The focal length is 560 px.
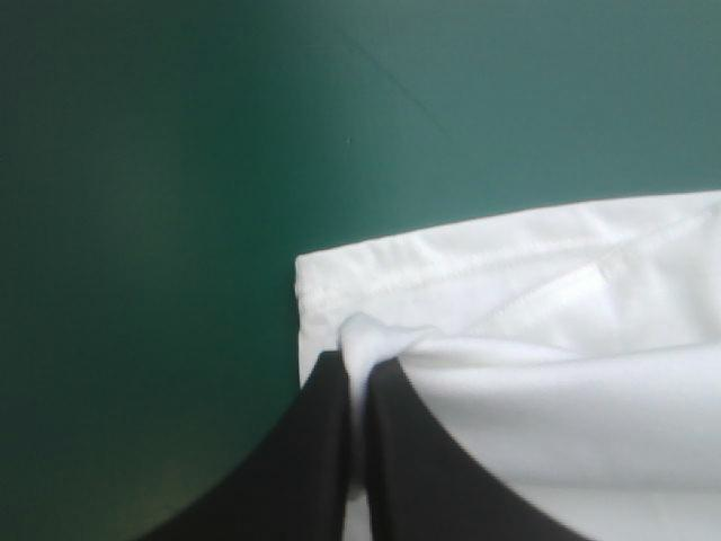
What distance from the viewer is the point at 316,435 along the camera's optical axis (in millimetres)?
82

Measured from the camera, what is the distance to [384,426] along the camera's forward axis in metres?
0.086

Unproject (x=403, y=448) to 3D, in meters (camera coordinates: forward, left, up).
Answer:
(0.079, -0.007, -0.029)

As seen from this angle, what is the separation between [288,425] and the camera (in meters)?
0.086

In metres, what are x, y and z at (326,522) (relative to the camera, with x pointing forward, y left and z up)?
(0.062, 0.003, -0.031)

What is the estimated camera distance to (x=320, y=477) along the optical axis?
7.2 cm

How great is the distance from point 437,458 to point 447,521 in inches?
0.61

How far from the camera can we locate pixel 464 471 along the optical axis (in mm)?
74

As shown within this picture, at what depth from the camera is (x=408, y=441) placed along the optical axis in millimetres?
81

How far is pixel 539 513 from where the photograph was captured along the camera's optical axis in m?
0.064

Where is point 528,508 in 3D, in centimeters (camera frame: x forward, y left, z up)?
(6.5, -2.0, -3.1)

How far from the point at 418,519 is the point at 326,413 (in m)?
0.030

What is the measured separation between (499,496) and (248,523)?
3.0 cm

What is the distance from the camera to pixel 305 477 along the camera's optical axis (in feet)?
0.234

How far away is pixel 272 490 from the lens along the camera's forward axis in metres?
0.068
